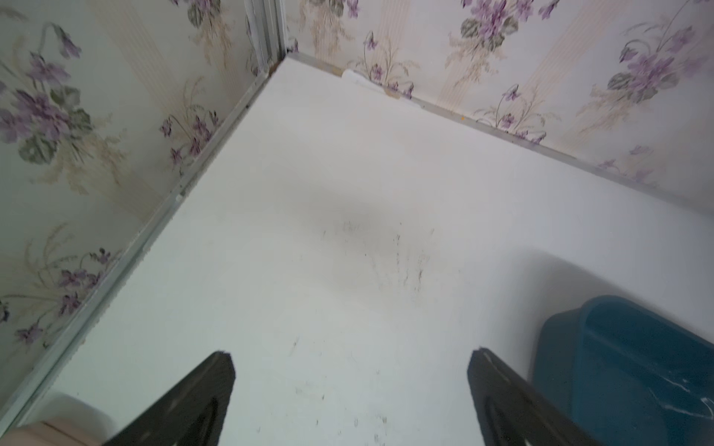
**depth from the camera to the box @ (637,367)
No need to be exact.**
28 centimetres.

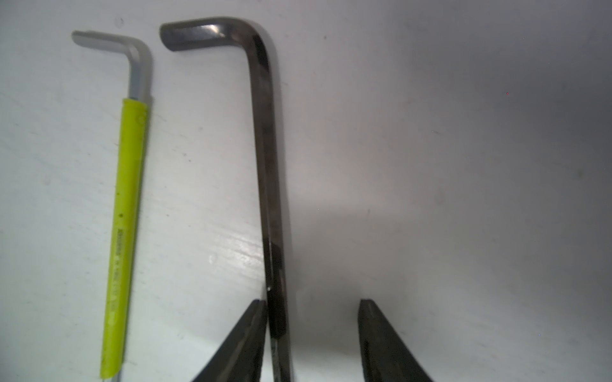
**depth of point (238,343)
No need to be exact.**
7 centimetres.

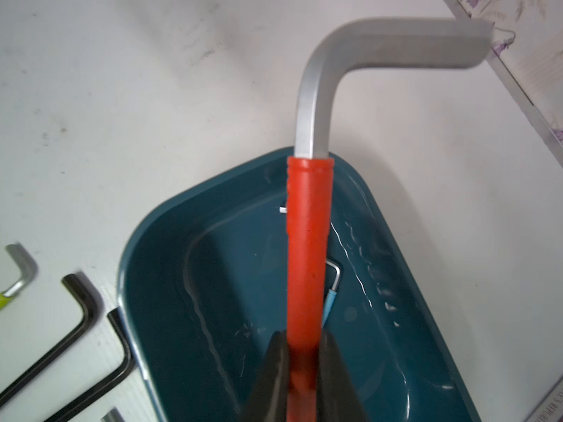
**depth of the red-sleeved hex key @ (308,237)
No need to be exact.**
7 centimetres.

